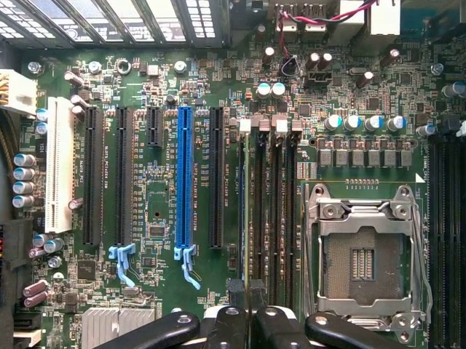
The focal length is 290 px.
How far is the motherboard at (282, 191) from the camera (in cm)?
19.3
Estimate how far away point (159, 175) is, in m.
0.194
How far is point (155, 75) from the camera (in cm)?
19.4
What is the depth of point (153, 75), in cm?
19.5
